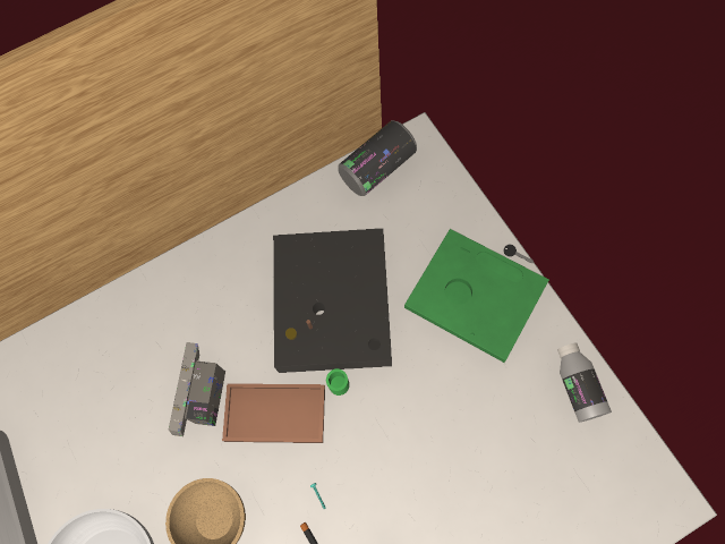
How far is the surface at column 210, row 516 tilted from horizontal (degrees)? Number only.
0
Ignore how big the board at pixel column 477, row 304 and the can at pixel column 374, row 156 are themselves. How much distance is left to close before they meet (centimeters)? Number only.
13
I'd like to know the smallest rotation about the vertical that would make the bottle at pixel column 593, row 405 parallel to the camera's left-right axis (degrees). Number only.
74
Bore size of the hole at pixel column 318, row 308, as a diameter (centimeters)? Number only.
2
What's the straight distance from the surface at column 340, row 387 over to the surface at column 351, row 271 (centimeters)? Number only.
17
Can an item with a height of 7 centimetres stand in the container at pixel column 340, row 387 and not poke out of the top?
no
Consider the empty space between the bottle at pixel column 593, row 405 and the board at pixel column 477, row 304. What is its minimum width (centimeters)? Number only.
6
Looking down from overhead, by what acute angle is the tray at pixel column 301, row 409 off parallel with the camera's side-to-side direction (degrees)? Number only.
1
